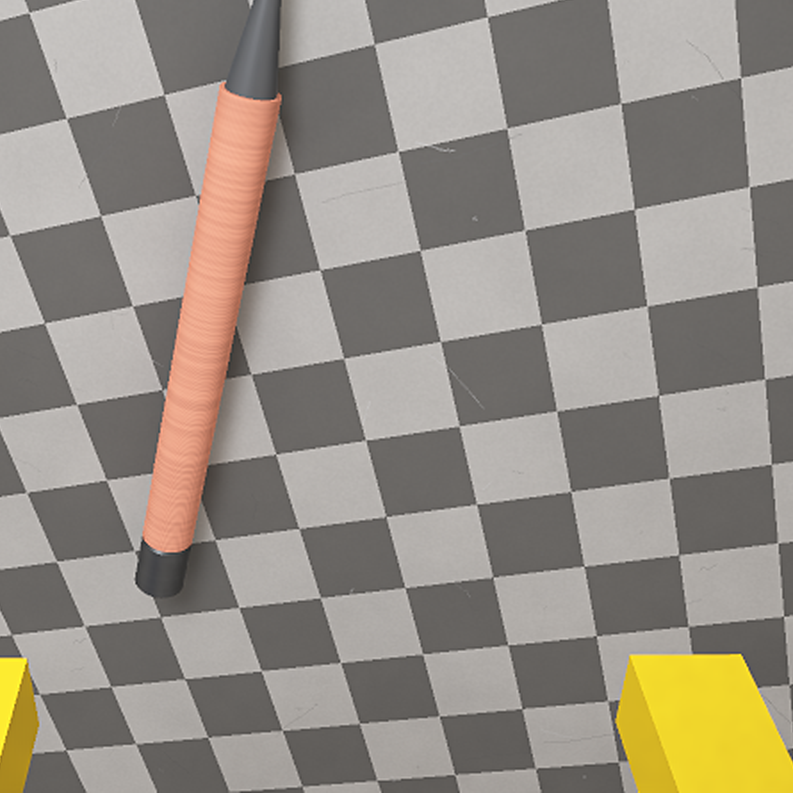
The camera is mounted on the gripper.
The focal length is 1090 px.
Give the straight-line distance between the marker at pixel x=214, y=287 and the tool tip. 10.2 centimetres
Hey, is the hand aimed at the surface at x=234, y=523 to within about 5 centimetres? Write 1 for yes and 0 for no. 0
How far would the fingers have to move in a straight line to touch the surface at x=218, y=435? 11.9 centimetres
How far must the jaws travel forward to reach the level of the surface at x=234, y=523? 10.8 centimetres
